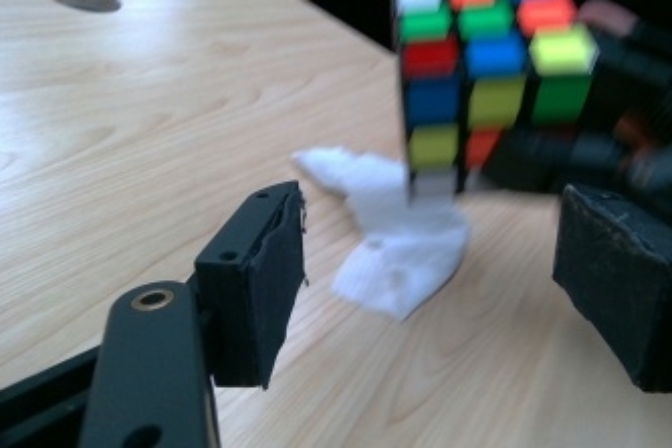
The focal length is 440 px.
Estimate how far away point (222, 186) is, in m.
0.253
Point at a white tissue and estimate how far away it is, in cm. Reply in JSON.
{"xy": [400, 265], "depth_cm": 25.6}
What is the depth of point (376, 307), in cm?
22.7
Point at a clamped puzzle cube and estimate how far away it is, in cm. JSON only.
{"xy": [495, 49], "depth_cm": 14.4}
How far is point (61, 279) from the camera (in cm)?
18.0
